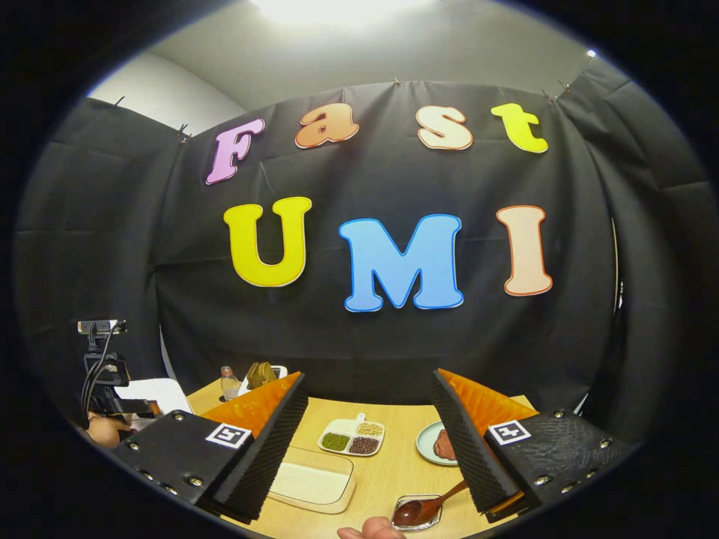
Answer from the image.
Q1. How much further from the camera does the surface at column 282, row 197 appear to be than the surface at column 482, row 269?
A1. 11.7 centimeters.

Q2. What distance separates the surface at column 419, row 194 from the camera?
A2. 65.0 centimeters.

Q3. Which object, the surface at column 290, row 302 or the surface at column 478, row 293, has more distance to the camera?
A3. The surface at column 290, row 302.

Q4. I'd like the distance from the camera to the surface at column 348, row 254.
A4. 68.7 centimeters.

Q5. Calculate the distance from the surface at column 478, row 293 to the surface at column 488, row 138.
A5. 58.2 centimeters.

Q6. Distance of the surface at column 488, row 138 from camera < 30 centimeters?
A6. No.

